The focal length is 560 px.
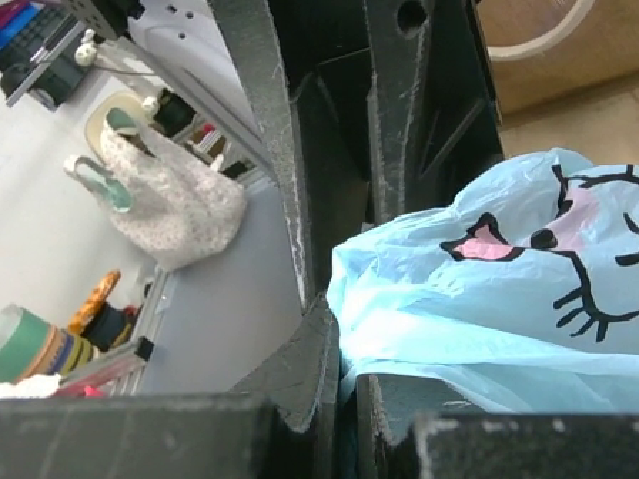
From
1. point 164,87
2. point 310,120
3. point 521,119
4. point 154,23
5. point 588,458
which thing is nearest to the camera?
point 588,458

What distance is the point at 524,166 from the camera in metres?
0.14

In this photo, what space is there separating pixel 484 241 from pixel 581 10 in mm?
372

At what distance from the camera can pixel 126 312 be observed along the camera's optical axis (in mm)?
2330

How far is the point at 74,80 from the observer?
2519 mm

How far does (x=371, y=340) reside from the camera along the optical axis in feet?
0.33

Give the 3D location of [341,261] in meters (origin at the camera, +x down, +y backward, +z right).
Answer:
(0.005, -0.126, 0.005)

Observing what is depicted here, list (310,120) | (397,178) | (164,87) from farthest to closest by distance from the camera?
(164,87), (310,120), (397,178)

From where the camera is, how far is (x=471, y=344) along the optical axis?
97mm

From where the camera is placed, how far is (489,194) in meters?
0.13

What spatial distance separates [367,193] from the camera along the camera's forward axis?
0.20 m

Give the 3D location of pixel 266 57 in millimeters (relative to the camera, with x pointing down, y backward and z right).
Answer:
(-54, -166, -16)

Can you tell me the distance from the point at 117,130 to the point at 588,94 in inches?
23.74

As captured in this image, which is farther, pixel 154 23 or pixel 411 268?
pixel 154 23

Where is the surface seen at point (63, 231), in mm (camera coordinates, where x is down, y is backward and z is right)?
(-34, -2428, -1079)

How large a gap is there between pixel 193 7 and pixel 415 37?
29.0 cm

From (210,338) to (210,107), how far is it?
1.043ft

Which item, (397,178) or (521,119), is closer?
(397,178)

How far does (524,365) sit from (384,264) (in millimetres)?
37

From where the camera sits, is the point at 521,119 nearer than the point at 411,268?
No

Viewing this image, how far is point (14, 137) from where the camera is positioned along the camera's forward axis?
2383 mm

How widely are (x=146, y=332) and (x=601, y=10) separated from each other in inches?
29.14

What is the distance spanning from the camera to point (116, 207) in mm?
861
